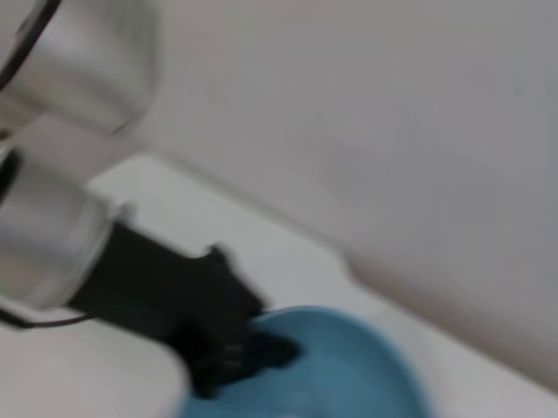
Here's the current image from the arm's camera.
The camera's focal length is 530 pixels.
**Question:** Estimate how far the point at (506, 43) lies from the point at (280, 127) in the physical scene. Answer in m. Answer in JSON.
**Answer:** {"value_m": 0.255}

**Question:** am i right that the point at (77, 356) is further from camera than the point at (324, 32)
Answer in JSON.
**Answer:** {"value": true}

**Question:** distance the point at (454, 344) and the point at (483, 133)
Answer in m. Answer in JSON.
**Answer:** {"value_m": 0.200}

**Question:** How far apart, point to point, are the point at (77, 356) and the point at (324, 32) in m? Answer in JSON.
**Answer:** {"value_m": 0.392}

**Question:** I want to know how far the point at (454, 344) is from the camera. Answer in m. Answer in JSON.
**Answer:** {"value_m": 0.483}

